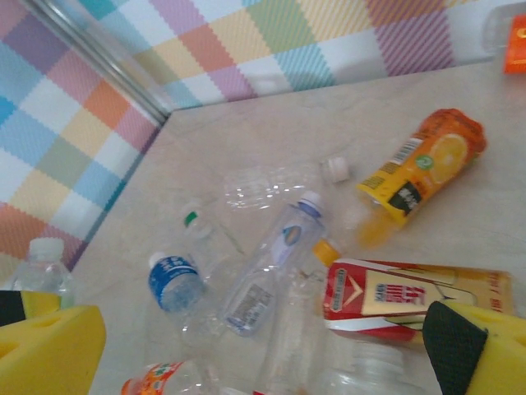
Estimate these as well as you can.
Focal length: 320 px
Align with the red-label bottle @ 386,293: left or right?
right
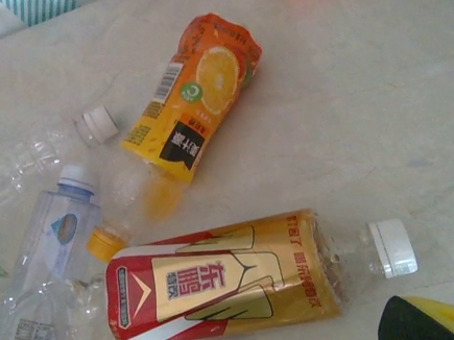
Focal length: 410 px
Align with the blue cap @ 78,175: left or right?
left
